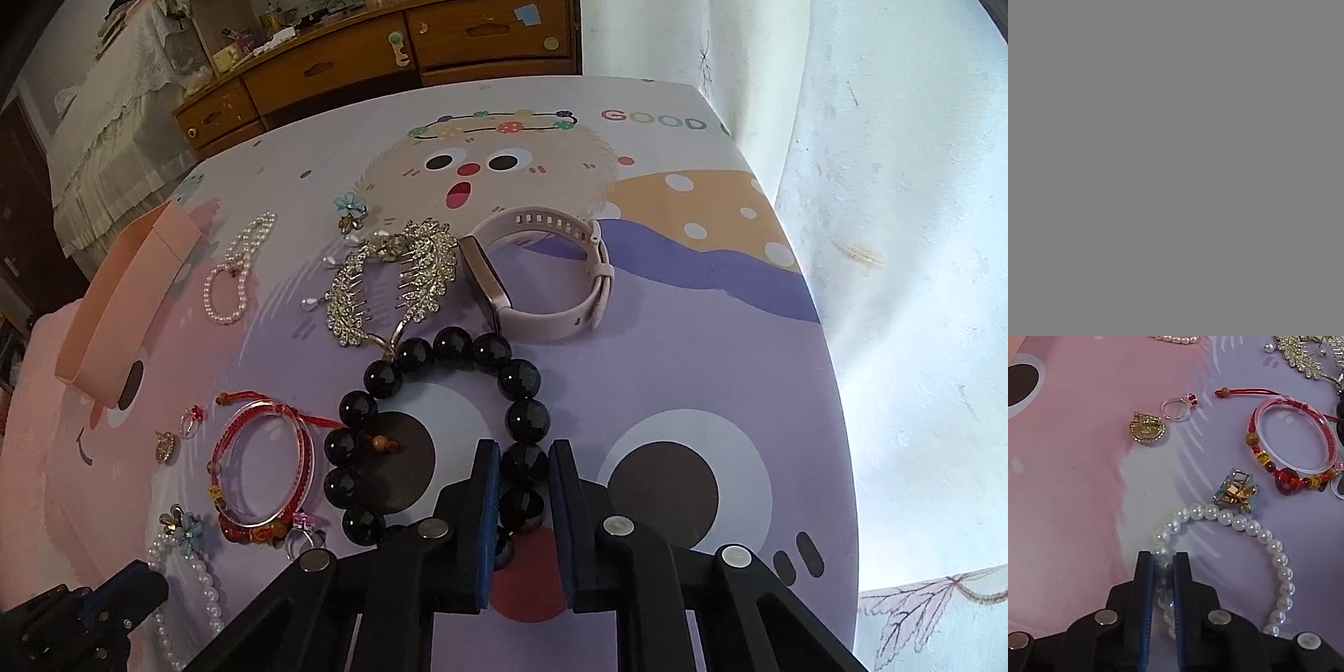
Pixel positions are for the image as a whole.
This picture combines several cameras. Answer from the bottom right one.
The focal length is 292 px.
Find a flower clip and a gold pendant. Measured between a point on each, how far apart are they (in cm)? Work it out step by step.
Flower clip: at (1236, 491), depth ~ 14.2 cm
Gold pendant: at (1147, 428), depth ~ 15.9 cm
Gap across the image ~ 5.7 cm
Depth gap = 15.9 - 14.2 = 1.7 cm
Total distance = sqrt(gap across the image**2 + depth gap**2) = sqrt(5.7**2 + 1.7**2) = 5.9 cm
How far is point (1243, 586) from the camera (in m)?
0.130
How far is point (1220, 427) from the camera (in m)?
0.169
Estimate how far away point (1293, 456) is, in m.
0.164
